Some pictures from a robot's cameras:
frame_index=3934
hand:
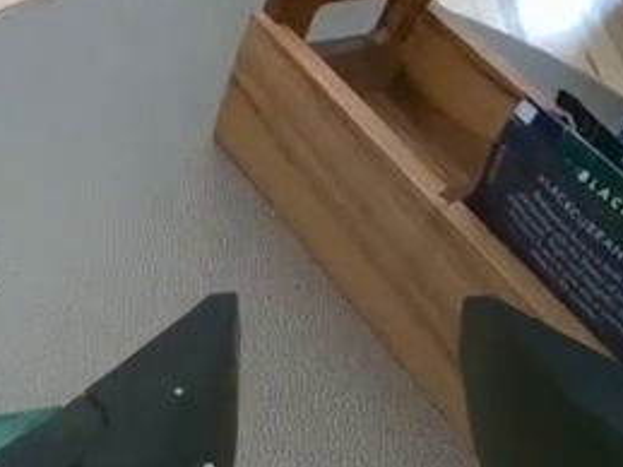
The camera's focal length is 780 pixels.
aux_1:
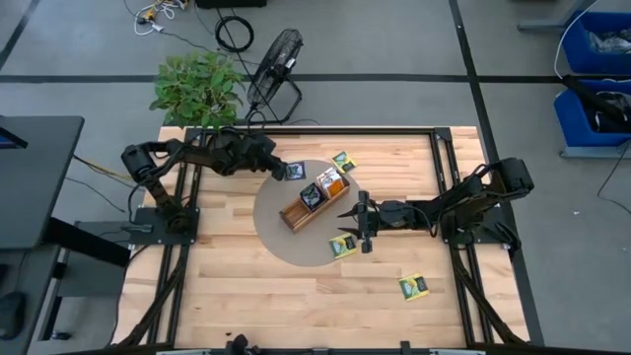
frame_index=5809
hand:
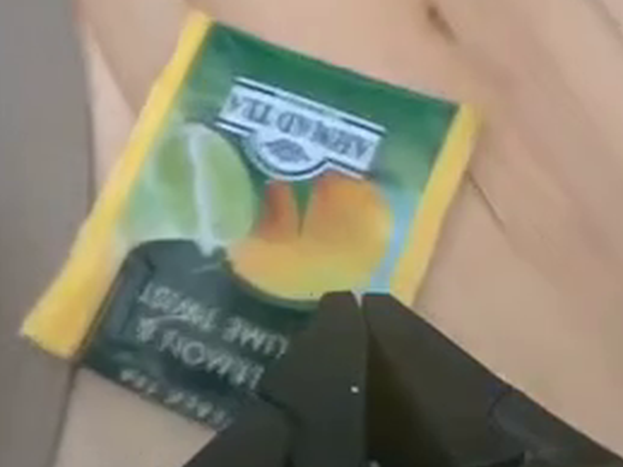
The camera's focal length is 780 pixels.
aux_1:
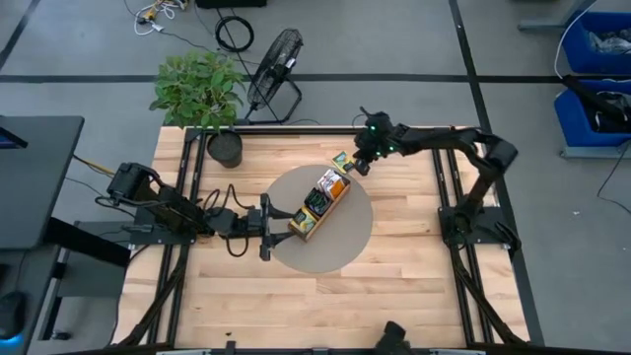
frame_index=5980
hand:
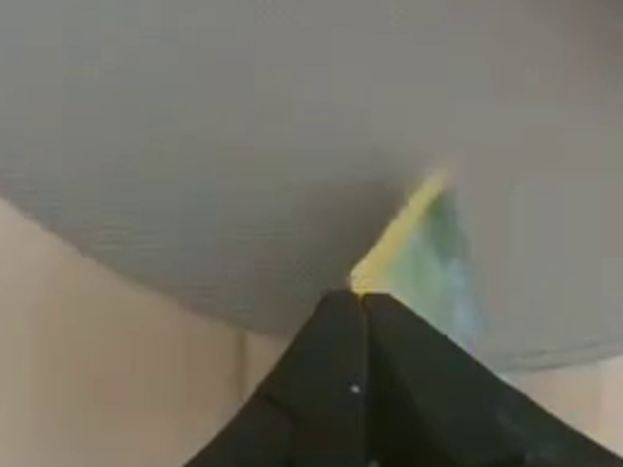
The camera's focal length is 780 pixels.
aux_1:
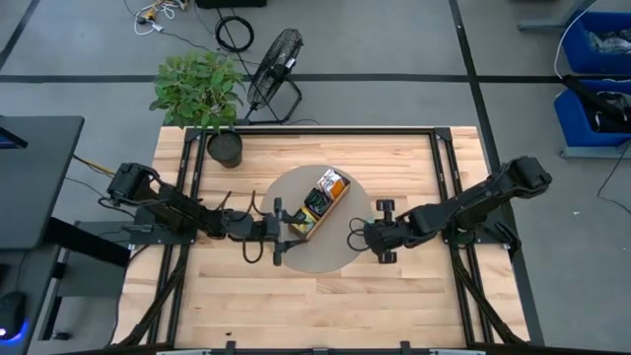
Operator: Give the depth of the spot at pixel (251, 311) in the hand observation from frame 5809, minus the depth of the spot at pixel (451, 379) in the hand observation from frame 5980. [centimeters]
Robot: 6.9 cm.
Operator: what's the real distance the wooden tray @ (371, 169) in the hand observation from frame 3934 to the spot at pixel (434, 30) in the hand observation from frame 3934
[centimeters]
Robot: 8.4 cm.
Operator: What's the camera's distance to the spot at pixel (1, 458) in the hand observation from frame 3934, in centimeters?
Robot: 6.2 cm.
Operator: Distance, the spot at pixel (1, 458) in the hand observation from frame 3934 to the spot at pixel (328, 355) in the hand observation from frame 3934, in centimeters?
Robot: 15.6 cm.
